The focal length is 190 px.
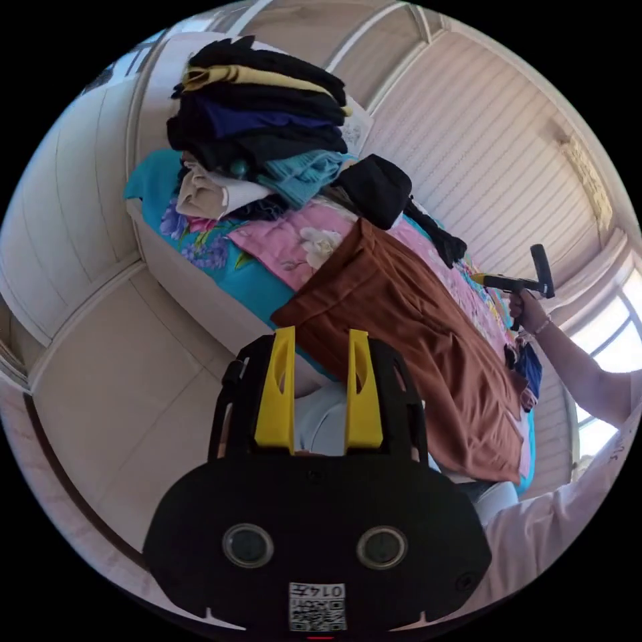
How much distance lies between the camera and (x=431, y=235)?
839mm

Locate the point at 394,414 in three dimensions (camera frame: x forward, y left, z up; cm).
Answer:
(6.8, -2.9, -3.5)

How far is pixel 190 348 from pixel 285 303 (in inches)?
22.33

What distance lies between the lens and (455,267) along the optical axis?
31.48 inches

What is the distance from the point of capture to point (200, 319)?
55.2 centimetres

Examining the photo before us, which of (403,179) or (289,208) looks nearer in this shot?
(289,208)

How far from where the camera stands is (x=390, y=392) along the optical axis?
0.251 ft

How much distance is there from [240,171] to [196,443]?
0.748 metres

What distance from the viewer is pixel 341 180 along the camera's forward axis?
0.412 metres

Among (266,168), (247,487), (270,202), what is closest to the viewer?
(247,487)

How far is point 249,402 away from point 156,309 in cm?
87.5

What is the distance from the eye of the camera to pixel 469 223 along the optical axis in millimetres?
1296

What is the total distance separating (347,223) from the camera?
15.53 inches

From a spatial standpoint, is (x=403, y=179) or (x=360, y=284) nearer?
(x=360, y=284)

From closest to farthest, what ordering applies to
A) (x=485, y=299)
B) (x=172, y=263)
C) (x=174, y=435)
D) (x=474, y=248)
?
(x=172, y=263) < (x=174, y=435) < (x=485, y=299) < (x=474, y=248)

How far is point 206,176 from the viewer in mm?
222

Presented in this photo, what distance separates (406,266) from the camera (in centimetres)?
39.6

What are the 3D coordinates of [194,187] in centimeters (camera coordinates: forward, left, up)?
(23.6, 23.4, 25.7)

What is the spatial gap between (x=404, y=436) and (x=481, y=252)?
7.358ft

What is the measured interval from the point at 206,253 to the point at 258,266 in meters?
0.115

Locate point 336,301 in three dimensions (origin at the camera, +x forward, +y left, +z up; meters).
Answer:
(0.277, -0.021, 0.039)

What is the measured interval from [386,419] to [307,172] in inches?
15.51

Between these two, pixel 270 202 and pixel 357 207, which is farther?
pixel 357 207
